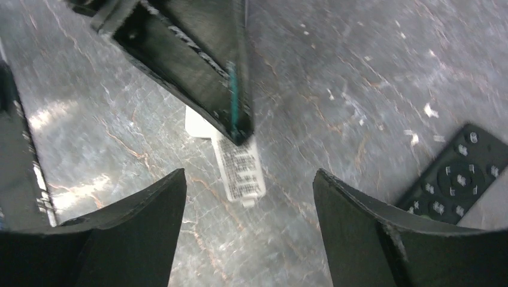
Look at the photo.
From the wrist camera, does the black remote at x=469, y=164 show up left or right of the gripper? Right!
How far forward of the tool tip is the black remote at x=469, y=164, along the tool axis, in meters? Approx. 0.022 m.
